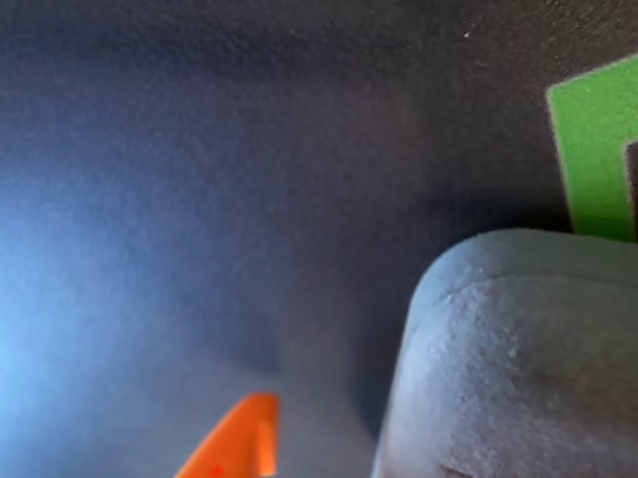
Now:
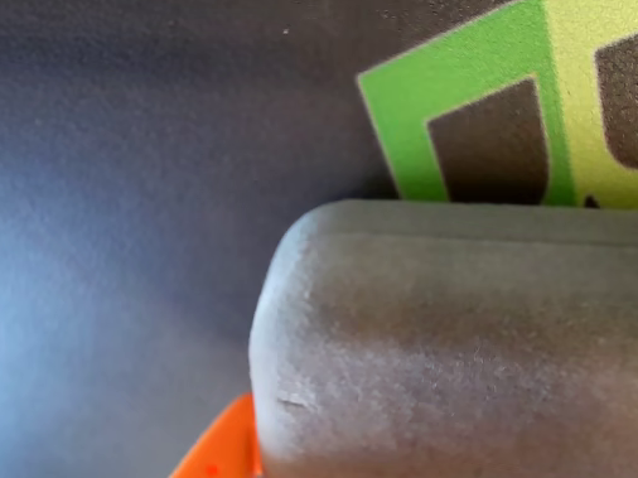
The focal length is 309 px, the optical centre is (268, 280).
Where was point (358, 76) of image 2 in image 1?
moved
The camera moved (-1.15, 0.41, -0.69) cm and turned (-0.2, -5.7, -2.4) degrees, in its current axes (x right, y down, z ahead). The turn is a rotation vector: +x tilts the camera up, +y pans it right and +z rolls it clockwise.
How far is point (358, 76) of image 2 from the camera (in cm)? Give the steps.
Match in image 1: it moved, so can't triangulate
Estimated depth ≈ 9.5 cm
